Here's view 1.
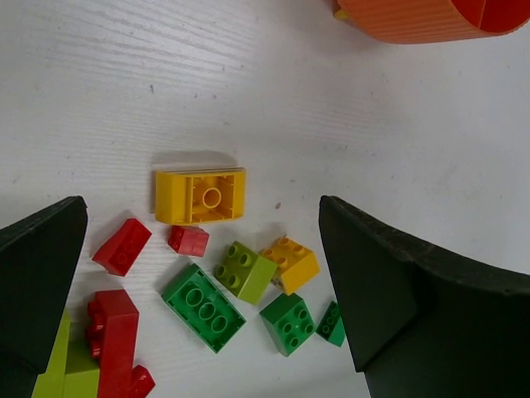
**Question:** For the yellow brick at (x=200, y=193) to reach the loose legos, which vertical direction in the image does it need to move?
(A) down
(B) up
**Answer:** A

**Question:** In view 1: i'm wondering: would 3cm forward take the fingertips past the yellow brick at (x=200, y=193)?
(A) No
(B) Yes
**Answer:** A

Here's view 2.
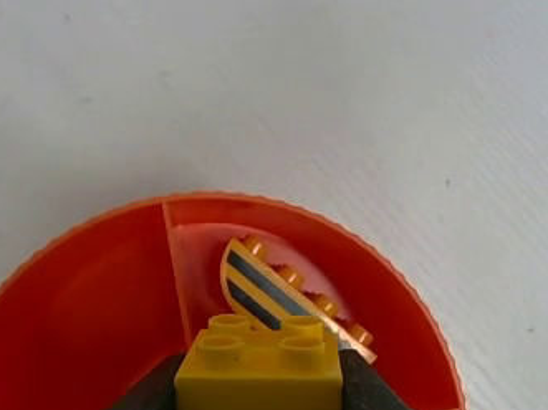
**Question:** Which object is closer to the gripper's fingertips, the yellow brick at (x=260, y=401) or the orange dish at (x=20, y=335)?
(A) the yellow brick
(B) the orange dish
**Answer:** A

